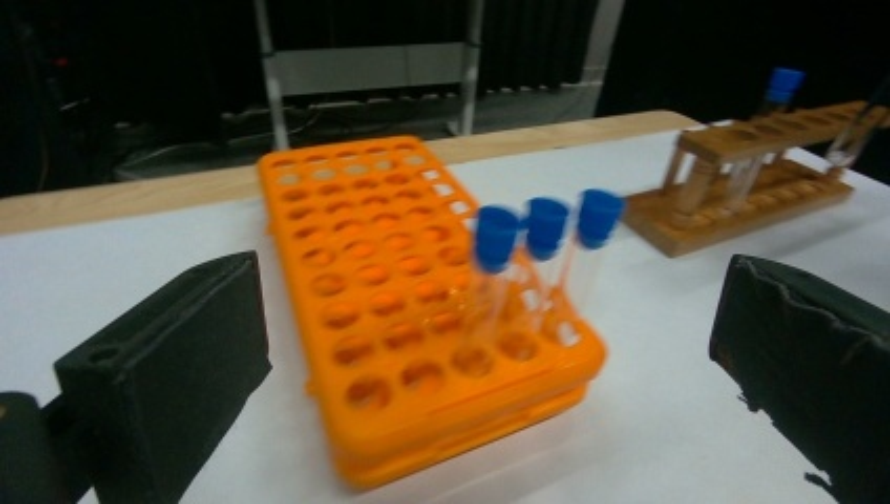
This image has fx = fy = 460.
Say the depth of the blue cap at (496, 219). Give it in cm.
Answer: Roughly 15.0 cm.
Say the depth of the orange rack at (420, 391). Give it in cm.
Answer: Roughly 18.2 cm.
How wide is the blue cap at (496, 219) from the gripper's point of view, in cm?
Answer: Roughly 1.3 cm.
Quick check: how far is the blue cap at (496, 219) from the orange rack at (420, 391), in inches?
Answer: Roughly 3.1 in.
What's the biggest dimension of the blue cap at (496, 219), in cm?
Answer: Roughly 2.2 cm.
